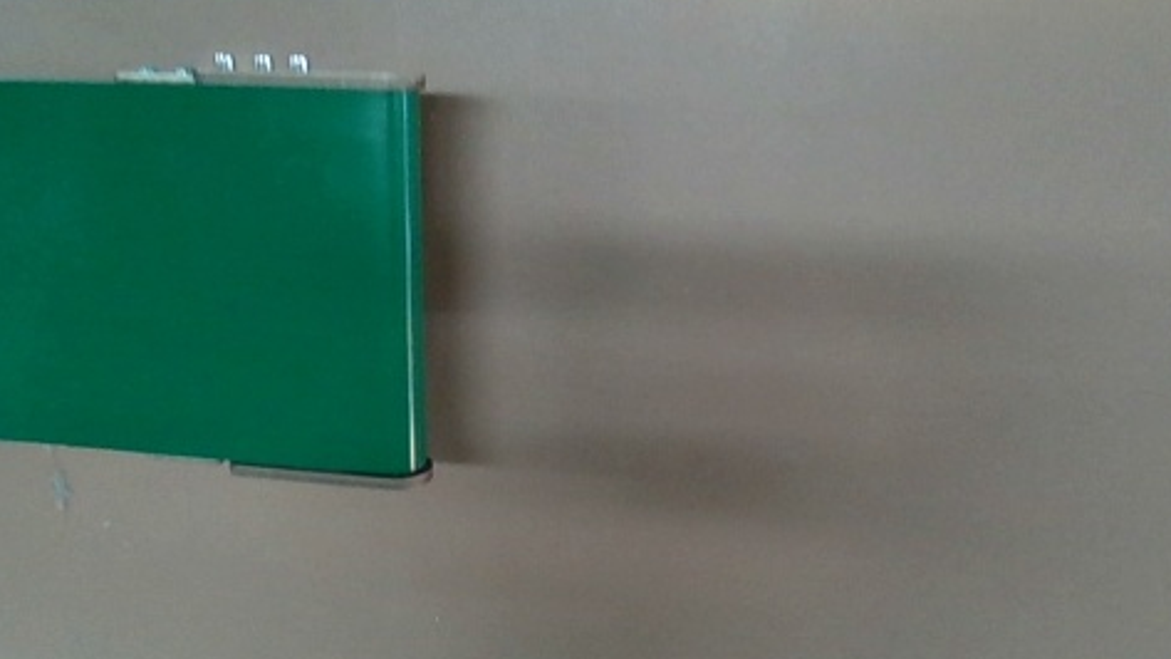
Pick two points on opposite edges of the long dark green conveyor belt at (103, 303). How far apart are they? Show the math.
Physical size ~ 14.7 cm
Endpoints: (103, 82), (103, 447)
Size in the image = 447 - 82 = 365 px
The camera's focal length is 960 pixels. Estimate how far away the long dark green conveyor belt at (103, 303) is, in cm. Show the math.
Distance from the camera = focal length * physical size / size in the image = 960 * 14.7 / 365 = 38.7 cm
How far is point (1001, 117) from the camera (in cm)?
37.7
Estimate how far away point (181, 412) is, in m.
0.39
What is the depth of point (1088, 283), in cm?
39.2
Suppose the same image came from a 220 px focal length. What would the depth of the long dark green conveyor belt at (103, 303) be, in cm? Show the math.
Distance from the camera = focal length * physical size / size in the image = 220 * 14.7 / 365 = 8.9 cm
